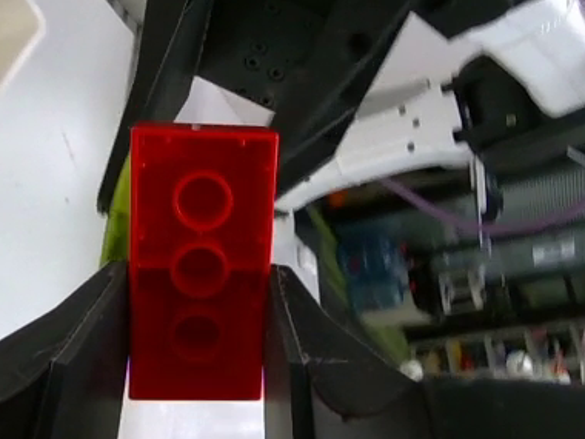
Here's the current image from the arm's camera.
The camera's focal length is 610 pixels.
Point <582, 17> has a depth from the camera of 15.5 in.
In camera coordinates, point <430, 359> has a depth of 200.5 in.
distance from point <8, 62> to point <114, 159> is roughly 9.9 in
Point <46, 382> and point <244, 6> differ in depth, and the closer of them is point <46, 382>.
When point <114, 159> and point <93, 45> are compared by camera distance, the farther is point <93, 45>.
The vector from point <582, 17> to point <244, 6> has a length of 10.8 in.
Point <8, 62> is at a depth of 14.9 in.
